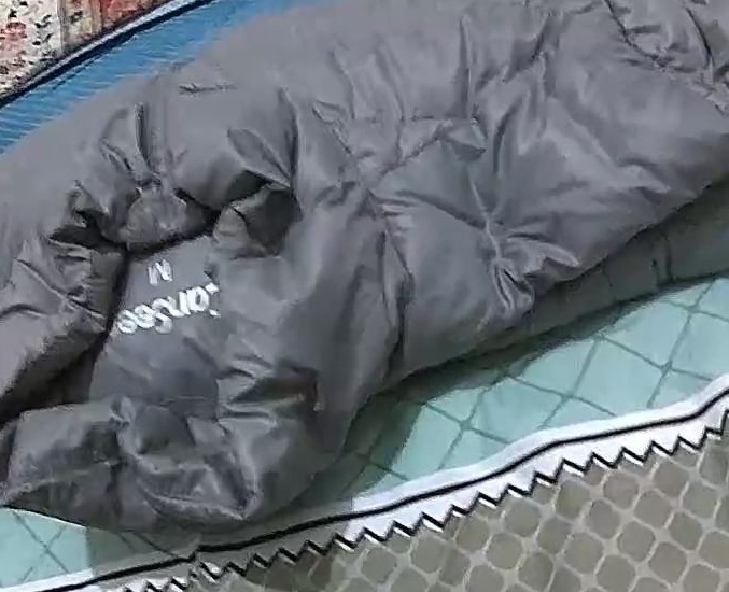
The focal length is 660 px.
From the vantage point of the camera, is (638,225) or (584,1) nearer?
(638,225)

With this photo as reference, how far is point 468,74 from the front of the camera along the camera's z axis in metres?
0.234

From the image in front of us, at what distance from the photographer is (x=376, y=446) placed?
0.722 feet

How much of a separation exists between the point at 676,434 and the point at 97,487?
179 millimetres

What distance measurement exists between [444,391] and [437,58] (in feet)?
0.403

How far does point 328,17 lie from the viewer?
265 mm

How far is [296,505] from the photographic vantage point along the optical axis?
0.706 feet

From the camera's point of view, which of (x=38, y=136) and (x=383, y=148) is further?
(x=38, y=136)

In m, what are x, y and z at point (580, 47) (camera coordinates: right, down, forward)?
(0.076, -0.094, 0.222)

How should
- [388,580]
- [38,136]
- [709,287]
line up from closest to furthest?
[388,580] → [709,287] → [38,136]

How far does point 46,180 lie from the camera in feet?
0.868

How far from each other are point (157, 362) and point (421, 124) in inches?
4.80

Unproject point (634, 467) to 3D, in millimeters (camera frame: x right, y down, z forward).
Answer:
(82, 49, 183)

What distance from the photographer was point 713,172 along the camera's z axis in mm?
196

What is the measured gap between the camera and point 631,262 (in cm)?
21.5

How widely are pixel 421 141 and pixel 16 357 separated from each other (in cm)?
15.4

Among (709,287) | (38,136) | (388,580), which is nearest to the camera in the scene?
(388,580)

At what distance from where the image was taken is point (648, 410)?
0.197 meters

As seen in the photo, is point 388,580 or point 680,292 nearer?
point 388,580

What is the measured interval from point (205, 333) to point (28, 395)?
0.207 ft

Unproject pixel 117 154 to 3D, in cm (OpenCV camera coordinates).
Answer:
(-9.1, -5.7, 23.4)

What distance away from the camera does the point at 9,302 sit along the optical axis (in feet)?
0.729

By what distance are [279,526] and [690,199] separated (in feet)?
0.579
